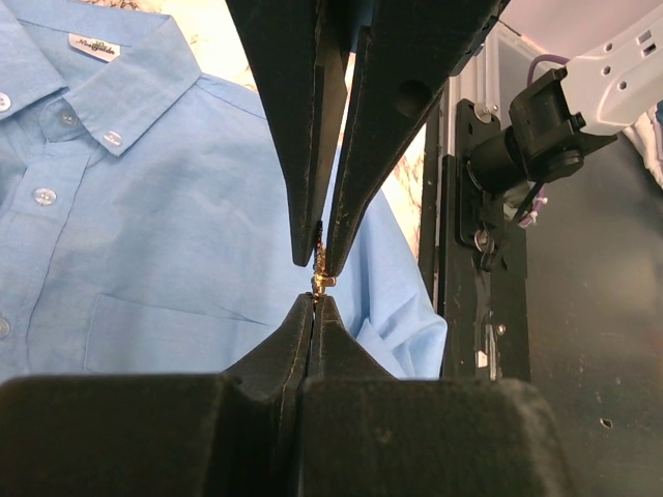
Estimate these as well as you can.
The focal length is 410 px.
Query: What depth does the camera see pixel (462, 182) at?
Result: Around 45.9 cm
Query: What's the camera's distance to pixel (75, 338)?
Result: Around 23.0 cm
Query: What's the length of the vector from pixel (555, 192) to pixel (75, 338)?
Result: Around 58.3 cm
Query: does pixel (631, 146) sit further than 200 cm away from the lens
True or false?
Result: False
